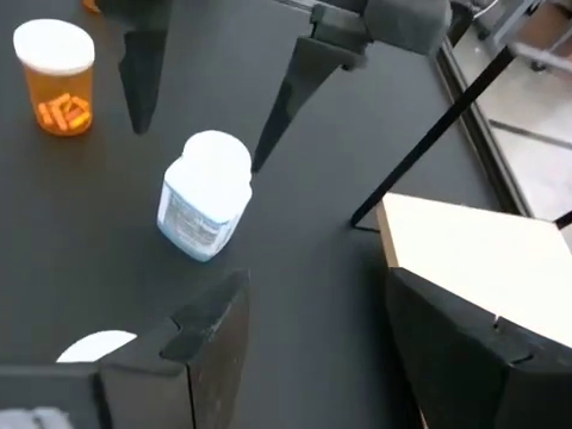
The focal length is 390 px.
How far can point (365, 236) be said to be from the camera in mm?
338

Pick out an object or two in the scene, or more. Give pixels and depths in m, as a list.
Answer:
- white bottle (205, 194): 0.223 m

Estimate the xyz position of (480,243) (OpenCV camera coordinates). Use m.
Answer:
(0.159, 0.024, 0.316)

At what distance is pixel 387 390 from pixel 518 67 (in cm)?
340.2

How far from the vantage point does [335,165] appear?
374mm

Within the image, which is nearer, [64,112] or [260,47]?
[64,112]

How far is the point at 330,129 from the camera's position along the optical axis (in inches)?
15.78

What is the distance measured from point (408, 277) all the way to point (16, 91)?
0.327 metres

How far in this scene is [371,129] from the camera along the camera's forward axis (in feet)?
1.394

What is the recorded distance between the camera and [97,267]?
0.799 ft

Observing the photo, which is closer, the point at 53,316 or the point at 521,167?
the point at 53,316

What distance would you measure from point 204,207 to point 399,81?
14.95 inches

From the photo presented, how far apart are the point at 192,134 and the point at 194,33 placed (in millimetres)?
144

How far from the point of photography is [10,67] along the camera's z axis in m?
0.301

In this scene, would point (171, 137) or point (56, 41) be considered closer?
point (56, 41)

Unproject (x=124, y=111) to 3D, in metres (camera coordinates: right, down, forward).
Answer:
(-0.134, -0.086, 0.318)

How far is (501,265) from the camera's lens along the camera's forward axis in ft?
1.018

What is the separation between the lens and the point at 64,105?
263 millimetres
